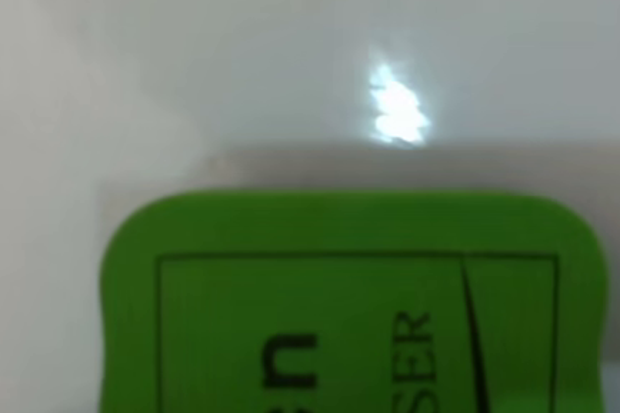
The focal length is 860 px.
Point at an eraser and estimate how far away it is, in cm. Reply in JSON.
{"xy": [352, 395], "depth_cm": 9.5}
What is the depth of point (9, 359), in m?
0.12
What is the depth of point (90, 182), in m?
0.12
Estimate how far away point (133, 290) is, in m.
0.09
